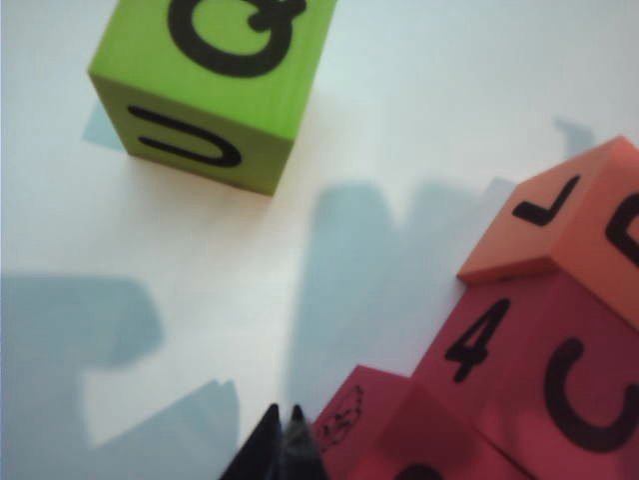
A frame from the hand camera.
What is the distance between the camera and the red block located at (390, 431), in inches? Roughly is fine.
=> About 4 inches.
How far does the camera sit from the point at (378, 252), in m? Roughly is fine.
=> It's about 0.17 meters away.
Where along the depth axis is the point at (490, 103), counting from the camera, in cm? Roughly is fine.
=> The camera is 19 centimeters from the point at (490, 103).
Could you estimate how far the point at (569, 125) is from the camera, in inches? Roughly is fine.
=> Close to 8 inches.
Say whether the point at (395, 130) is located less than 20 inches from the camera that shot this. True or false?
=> True
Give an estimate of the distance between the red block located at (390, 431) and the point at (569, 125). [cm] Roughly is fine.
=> Roughly 16 centimeters in a straight line.
